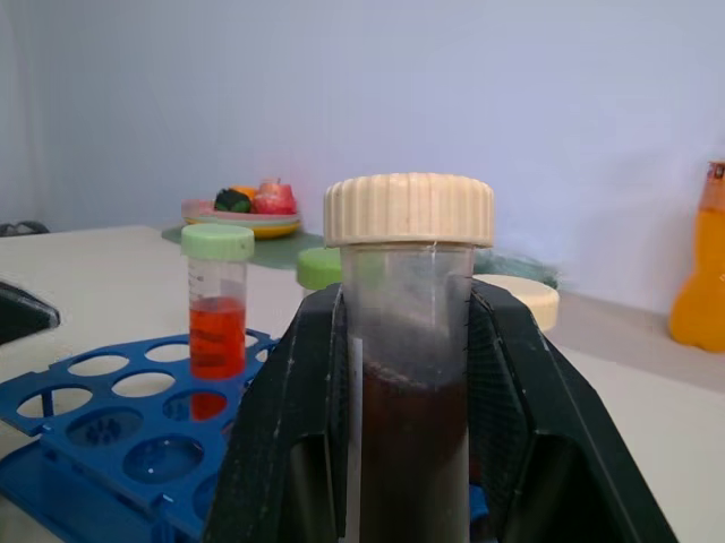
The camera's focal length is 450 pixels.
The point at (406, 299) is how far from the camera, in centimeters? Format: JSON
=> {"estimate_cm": 7.8}
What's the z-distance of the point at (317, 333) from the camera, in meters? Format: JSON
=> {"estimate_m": 0.077}
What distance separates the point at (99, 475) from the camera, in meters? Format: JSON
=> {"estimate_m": 0.153}
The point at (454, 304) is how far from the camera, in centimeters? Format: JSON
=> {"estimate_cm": 8.2}
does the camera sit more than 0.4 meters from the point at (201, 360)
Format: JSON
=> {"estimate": false}
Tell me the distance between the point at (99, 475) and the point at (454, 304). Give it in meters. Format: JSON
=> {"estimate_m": 0.145}
